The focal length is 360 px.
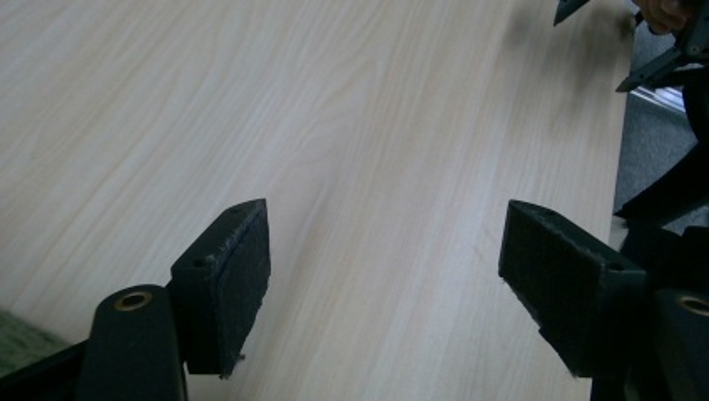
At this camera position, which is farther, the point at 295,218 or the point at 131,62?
the point at 131,62

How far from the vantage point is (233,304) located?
76 millimetres

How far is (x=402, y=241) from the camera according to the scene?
268mm

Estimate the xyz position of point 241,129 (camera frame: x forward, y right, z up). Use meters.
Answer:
(0.281, -0.088, 0.055)

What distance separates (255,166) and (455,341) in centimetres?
19.1

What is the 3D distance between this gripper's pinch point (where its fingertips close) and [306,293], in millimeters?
150

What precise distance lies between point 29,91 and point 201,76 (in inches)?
4.77

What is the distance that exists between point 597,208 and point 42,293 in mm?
407

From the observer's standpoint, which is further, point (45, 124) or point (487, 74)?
point (487, 74)

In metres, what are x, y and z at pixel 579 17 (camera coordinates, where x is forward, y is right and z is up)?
(0.376, 0.235, 0.192)

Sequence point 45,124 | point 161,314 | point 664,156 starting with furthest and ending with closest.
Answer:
point 664,156, point 45,124, point 161,314

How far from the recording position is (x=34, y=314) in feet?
0.72

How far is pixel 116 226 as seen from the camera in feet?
0.80

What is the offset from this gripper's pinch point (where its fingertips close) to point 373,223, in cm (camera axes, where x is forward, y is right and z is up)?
(15.6, 0.4, -0.9)

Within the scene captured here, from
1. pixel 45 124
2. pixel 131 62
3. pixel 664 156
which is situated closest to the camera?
pixel 45 124

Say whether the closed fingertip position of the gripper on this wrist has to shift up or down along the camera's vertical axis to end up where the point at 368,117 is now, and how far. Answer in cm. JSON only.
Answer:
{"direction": "up", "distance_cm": 7.6}

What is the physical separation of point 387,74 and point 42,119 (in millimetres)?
266

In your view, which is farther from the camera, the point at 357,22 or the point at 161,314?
the point at 357,22

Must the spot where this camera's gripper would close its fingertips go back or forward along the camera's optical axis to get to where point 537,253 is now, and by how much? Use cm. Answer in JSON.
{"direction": "back", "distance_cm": 2.7}

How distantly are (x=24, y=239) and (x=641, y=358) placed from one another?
1.029ft

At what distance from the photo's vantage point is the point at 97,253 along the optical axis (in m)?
0.24

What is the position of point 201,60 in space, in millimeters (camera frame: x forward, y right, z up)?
(297, -126, 115)

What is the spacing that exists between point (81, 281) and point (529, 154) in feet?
1.13

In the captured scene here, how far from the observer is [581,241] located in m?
0.07

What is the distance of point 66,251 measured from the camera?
23.4cm

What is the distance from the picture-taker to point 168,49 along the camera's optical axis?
0.30 metres

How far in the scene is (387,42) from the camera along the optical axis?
0.33m
